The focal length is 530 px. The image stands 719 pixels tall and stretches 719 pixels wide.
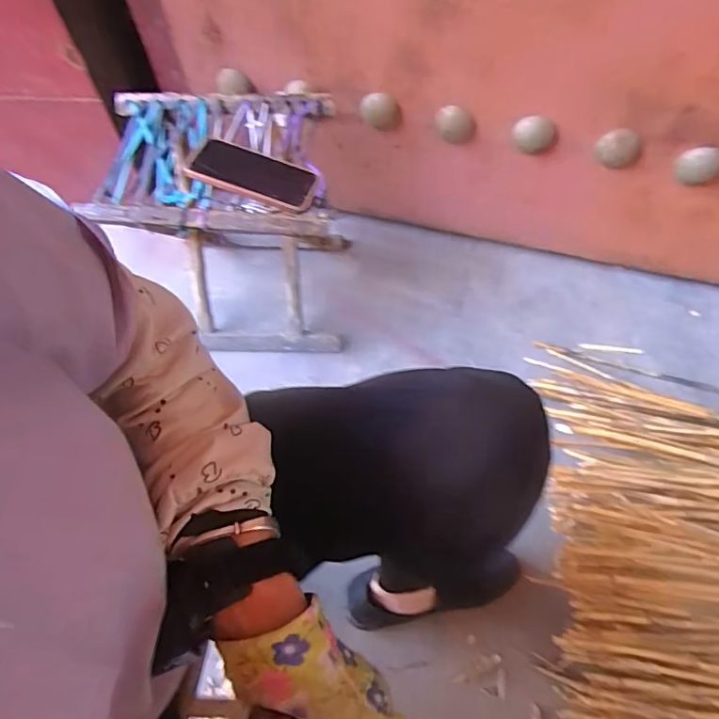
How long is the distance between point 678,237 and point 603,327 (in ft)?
0.61

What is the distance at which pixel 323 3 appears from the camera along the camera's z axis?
2.297 feet

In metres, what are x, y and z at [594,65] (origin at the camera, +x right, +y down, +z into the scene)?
(0.298, -0.373, 0.673)

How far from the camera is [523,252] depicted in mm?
1018

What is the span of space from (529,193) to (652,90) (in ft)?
0.72

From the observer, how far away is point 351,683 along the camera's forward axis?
0.932 ft

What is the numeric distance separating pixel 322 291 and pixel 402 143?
0.954ft

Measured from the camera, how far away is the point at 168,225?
2.160 ft

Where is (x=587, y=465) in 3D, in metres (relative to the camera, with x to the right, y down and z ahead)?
(0.316, 0.147, 0.735)

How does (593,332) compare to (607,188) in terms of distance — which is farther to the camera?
(593,332)

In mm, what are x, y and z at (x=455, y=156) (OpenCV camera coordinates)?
(153, -324, 848)

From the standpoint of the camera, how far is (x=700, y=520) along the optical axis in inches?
27.16

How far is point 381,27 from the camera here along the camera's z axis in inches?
27.93

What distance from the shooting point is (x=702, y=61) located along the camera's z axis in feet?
2.10

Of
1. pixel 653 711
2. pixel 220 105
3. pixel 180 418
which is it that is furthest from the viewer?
pixel 220 105

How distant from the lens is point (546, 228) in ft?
3.09

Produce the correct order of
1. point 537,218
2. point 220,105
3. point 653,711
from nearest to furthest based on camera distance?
point 653,711 → point 220,105 → point 537,218

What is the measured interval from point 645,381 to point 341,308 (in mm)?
539

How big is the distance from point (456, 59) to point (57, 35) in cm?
57.4

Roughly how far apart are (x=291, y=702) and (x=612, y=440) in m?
0.65

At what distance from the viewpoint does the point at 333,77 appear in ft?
2.62

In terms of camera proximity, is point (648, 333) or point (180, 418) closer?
point (180, 418)

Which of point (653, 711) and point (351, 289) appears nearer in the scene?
point (653, 711)
